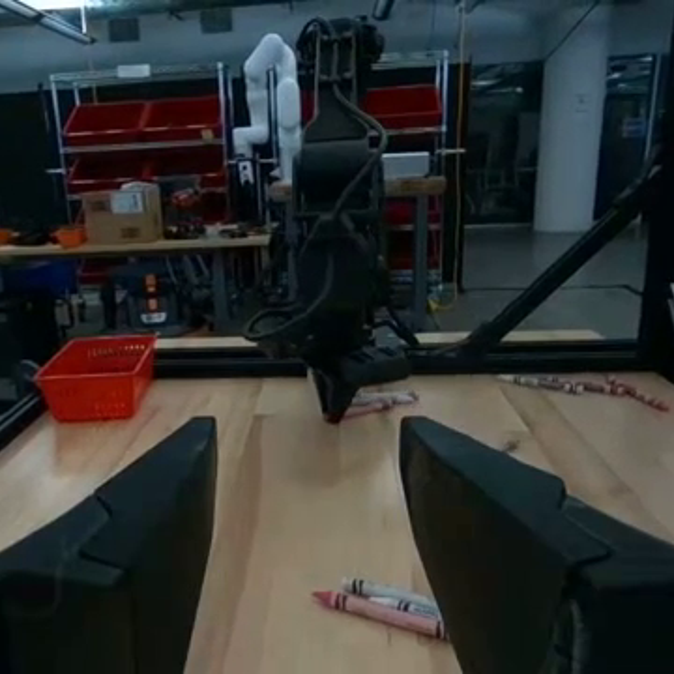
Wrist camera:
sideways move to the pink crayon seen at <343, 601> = Right 1.4 inches.
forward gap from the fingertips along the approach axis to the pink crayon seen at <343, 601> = 7.9 inches.
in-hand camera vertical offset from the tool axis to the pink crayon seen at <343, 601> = Down 8.8 inches.
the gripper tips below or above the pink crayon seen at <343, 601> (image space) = Above.
